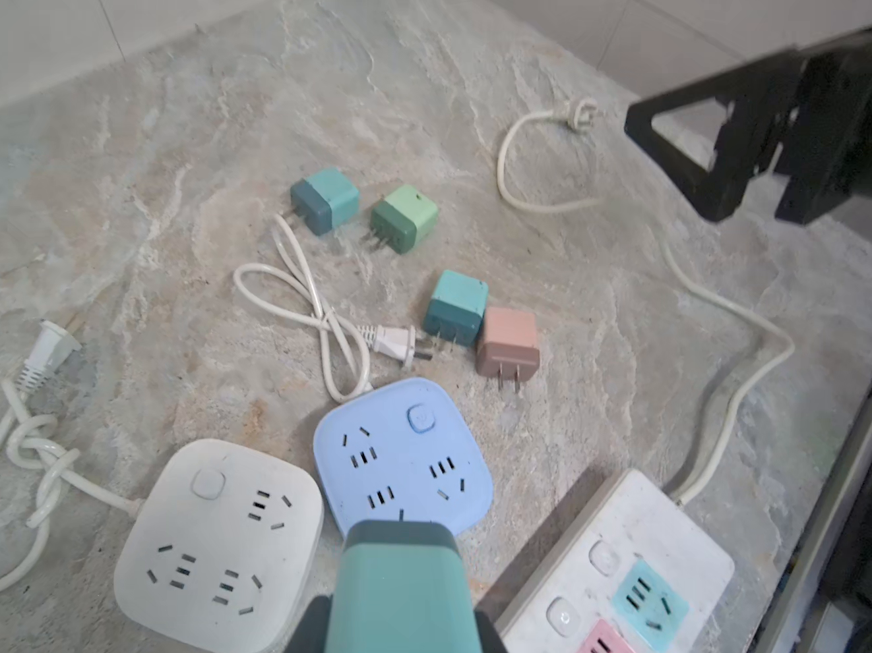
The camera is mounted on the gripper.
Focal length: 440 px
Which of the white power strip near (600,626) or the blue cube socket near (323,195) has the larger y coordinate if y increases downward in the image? the white power strip
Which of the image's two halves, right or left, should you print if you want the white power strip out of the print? left
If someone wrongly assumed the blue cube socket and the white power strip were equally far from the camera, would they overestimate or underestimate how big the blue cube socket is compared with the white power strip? underestimate
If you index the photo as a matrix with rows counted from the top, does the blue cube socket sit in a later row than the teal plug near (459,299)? no
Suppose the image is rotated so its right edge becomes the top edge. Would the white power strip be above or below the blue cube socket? above
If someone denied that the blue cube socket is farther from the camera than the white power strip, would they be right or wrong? wrong
